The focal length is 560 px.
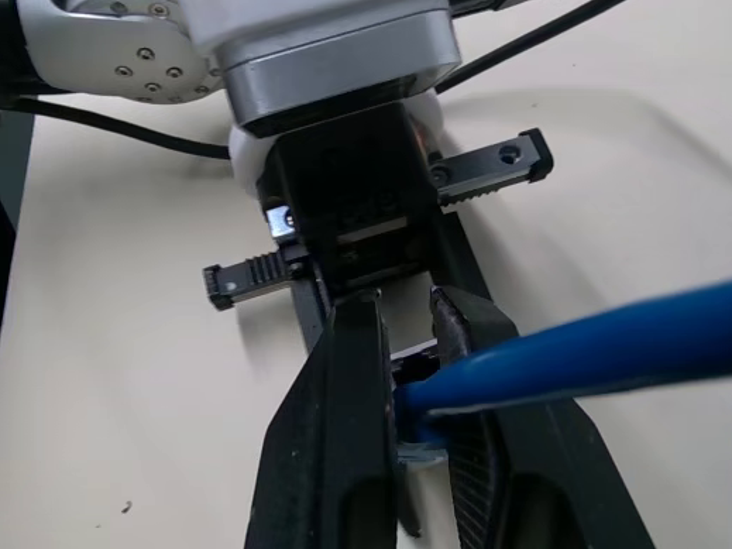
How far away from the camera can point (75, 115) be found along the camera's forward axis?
0.678 ft

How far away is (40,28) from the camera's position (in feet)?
0.495

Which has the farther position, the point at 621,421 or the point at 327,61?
the point at 621,421

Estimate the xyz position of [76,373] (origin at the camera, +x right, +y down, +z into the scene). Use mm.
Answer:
(-97, 33, 183)

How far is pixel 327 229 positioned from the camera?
0.137 meters

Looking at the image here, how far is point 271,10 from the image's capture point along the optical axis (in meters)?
0.088

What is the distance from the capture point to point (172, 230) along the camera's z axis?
21.4 cm

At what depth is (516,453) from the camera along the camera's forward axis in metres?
0.062

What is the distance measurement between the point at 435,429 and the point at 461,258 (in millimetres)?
74

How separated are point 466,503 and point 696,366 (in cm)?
4.5

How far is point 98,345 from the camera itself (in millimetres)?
189

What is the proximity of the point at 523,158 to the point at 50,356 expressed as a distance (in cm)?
16.6

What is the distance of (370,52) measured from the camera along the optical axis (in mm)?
93

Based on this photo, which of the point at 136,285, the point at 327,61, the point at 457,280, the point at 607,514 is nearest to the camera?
the point at 607,514

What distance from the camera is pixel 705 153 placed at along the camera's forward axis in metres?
0.211

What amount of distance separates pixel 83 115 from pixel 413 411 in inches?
7.61

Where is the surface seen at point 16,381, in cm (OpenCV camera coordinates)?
(-11.8, 3.6, 18.4)

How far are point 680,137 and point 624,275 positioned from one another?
0.073m

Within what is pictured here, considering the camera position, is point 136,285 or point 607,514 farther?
point 136,285

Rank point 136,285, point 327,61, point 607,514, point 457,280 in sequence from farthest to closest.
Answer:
point 136,285
point 457,280
point 327,61
point 607,514

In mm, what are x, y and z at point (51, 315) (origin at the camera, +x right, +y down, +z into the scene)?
(-114, 15, 197)

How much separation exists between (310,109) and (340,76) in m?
0.010
